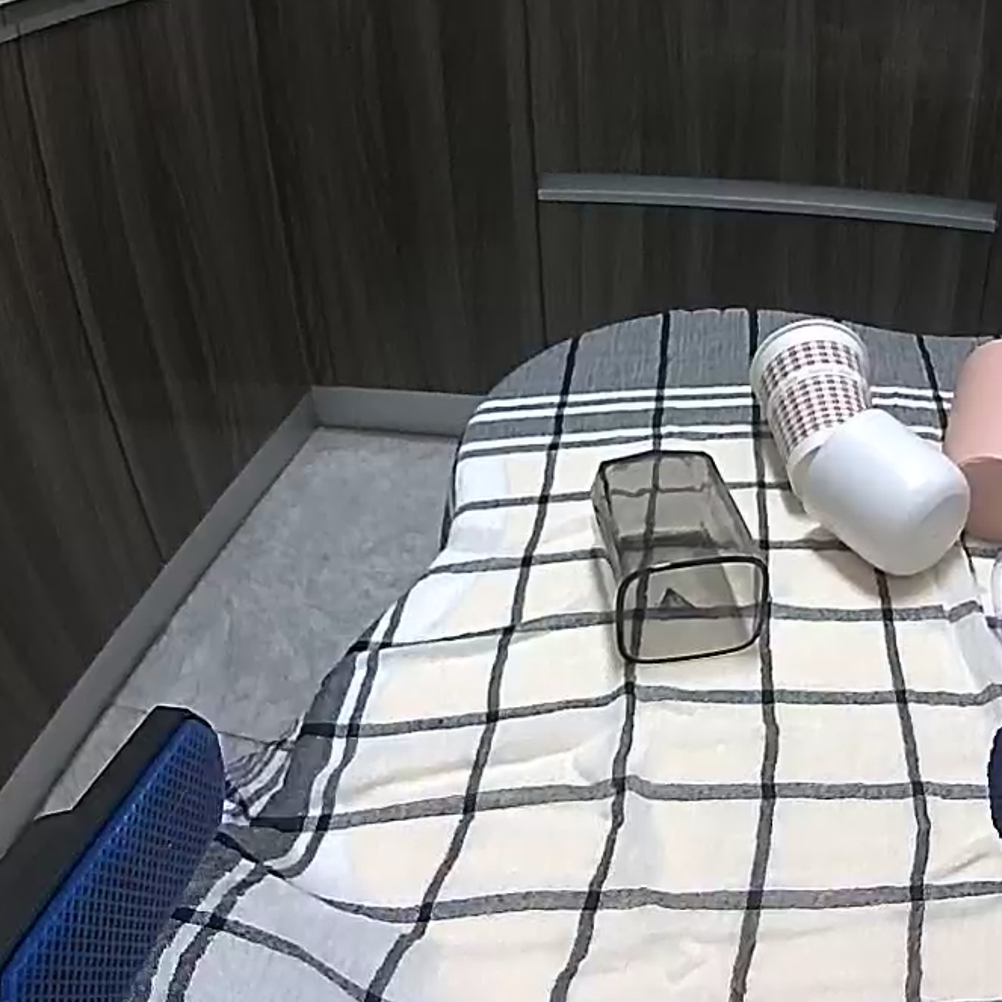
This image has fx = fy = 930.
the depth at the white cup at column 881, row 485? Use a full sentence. In camera coordinates, the white cup at column 881, row 485 has a depth of 438 mm.
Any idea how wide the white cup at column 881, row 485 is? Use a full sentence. Measured across, the white cup at column 881, row 485 comes to 85 mm.
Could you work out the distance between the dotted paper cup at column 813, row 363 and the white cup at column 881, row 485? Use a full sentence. As the crow flies, the dotted paper cup at column 813, row 363 to the white cup at column 881, row 485 is 103 mm.
